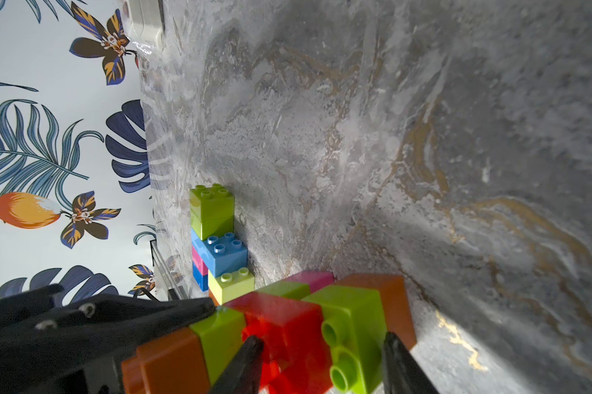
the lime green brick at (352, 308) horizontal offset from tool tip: 0.9 cm right.
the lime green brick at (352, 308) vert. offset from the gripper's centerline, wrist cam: 2.4 cm up.
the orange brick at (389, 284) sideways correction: 2.5 cm right.
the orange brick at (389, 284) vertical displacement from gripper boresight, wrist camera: 1.9 cm up.
